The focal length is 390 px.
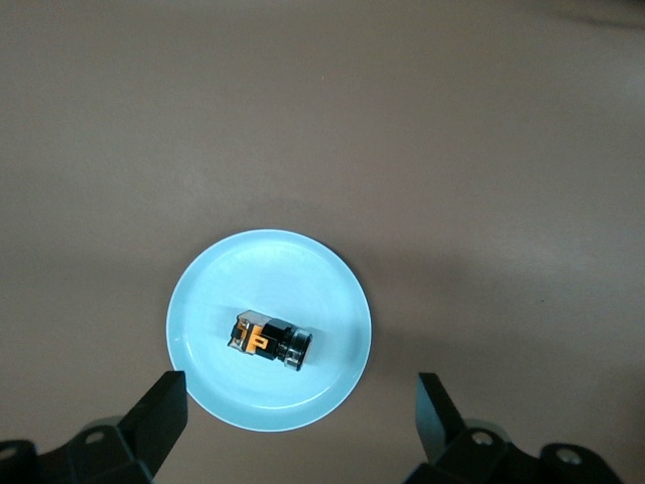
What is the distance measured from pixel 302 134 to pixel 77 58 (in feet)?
0.735

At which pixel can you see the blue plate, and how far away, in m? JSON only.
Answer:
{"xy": [202, 303], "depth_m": 0.367}

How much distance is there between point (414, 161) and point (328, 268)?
12.9 centimetres

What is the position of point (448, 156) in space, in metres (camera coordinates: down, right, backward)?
(-0.084, 0.116, -0.366)

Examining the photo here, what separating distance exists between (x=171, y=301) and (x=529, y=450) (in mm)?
370

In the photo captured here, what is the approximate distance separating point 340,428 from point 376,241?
184mm

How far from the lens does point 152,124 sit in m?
0.366

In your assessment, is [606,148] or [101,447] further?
[606,148]

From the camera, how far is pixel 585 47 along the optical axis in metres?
0.362

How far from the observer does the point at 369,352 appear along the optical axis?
1.226 feet

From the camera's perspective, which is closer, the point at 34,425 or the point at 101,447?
the point at 101,447

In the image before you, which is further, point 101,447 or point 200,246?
point 200,246

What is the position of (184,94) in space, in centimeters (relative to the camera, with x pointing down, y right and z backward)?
(-14.3, -13.2, -36.5)

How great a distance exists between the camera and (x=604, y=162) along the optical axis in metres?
0.365

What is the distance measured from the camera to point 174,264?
0.372m

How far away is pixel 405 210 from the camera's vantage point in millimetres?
368

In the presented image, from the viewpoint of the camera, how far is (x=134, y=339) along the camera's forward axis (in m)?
0.375

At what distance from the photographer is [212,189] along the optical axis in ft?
1.209

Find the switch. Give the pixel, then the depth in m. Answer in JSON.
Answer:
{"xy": [271, 341], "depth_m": 0.333}
